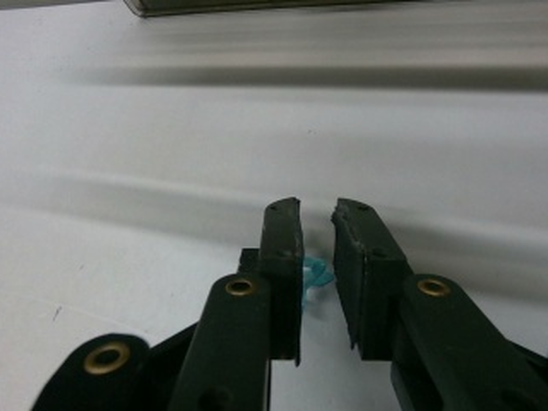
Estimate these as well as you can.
How far is the point at 430,59 from me, looking through this camera, in meters? 0.14 meters
From the point at 430,59, how far is the point at 524,257, in meters? 0.08 meters
Need depth of the point at 410,77 from the camera. I need it in meters. 0.14 meters
Does the point at 218,60 lie beyond 0.4 meters of the camera? Yes or no? no
